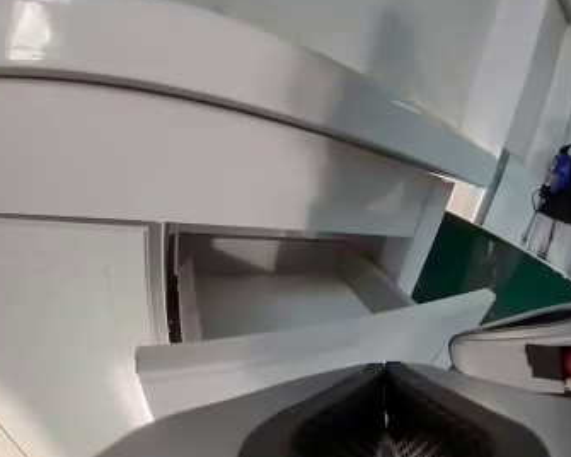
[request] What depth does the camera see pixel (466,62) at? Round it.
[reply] Along the camera's viewing axis, pixel (466,62) is 32 inches out.
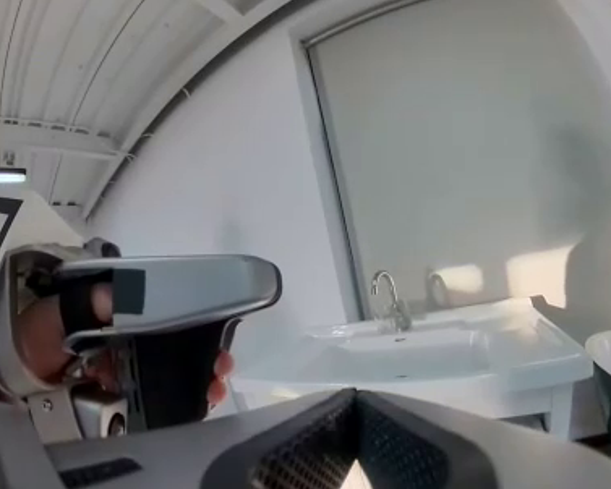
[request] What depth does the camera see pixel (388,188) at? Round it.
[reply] Along the camera's viewing axis, pixel (388,188) is 40 inches out.
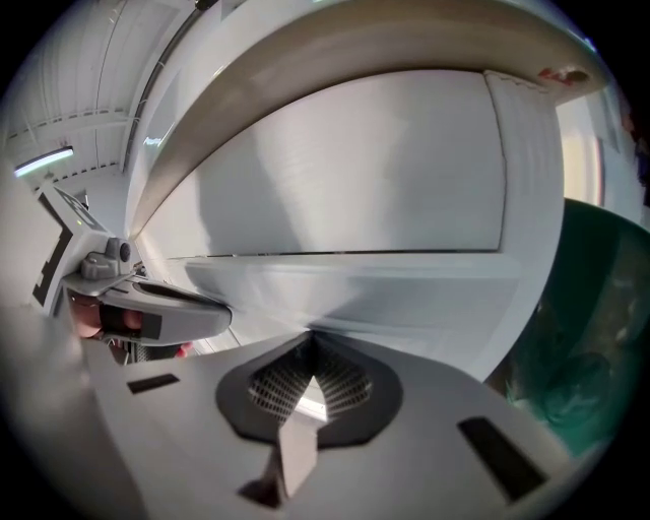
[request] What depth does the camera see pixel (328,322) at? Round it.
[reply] Along the camera's viewing axis, pixel (328,322) is 4 inches out.
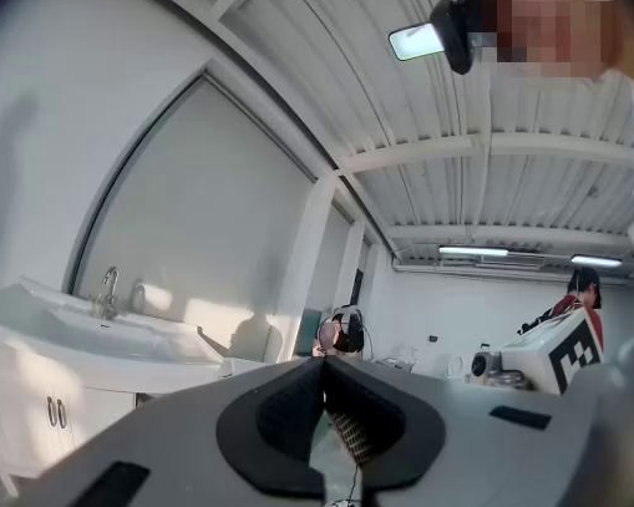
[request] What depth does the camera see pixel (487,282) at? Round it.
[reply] Along the camera's viewing axis, pixel (487,282) is 109 inches out.
